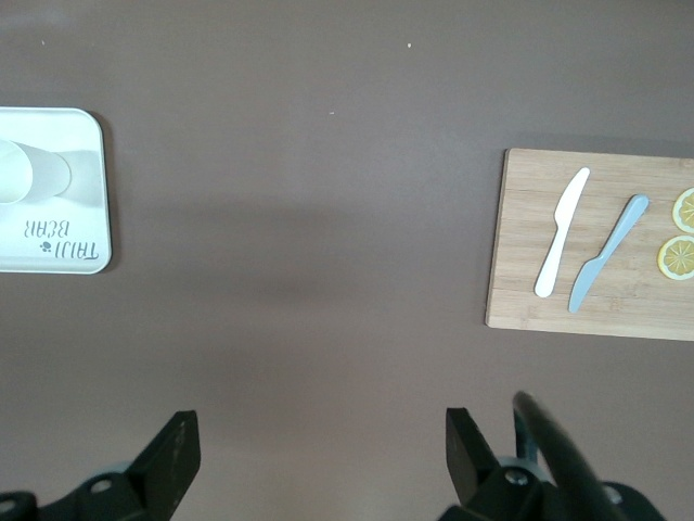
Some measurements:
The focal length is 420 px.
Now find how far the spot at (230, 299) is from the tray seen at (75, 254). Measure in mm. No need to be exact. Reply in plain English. Just about 225 mm.
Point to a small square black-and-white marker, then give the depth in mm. I can't see the small square black-and-white marker here.
